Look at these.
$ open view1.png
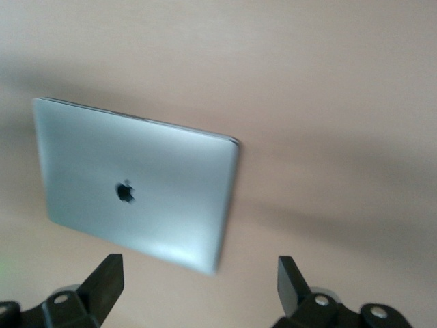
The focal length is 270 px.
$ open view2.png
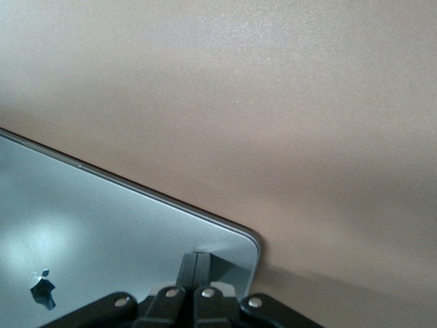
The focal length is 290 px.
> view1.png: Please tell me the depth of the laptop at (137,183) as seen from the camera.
374 mm
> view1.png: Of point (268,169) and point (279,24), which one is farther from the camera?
point (268,169)
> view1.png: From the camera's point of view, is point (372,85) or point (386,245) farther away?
point (386,245)
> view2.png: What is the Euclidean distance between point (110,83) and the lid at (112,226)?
88 mm
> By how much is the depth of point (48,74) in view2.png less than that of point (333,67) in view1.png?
89 mm
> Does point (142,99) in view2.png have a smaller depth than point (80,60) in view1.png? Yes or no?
yes
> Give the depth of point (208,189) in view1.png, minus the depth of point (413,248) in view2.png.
218 mm
